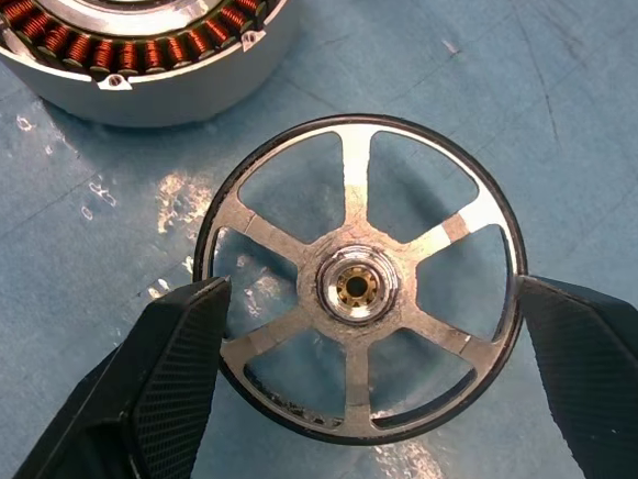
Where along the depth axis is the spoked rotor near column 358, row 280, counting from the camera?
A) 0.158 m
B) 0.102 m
B)
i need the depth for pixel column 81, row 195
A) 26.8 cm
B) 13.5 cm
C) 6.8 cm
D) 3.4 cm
B)
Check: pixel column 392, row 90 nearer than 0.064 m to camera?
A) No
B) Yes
A)
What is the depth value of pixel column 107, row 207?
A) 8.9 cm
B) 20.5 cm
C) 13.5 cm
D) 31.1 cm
C)
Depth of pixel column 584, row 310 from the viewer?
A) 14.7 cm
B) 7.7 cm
B)
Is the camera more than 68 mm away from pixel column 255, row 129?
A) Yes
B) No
A)
